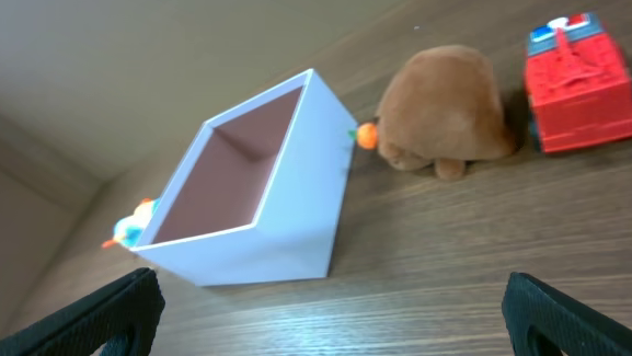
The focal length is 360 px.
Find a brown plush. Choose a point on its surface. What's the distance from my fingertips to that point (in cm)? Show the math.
Where the fingertips would meet: at (331, 288), depth: about 9.5 cm
Brown plush: at (440, 127), depth: about 26.1 cm
Forward = object depth - fingertip depth = 26.1 - 9.5 = 16.6 cm
Right of the fingertips: about 8.0 cm
Down from the fingertips: about -5.7 cm
Total distance = sqrt(forward^2 + right^2 + down^2) = sqrt(16.6^2 + 8.0^2 + (-5.7)^2) = 19.3 cm
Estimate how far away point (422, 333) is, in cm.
23.2
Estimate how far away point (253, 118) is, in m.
0.448
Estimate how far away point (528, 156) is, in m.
0.267
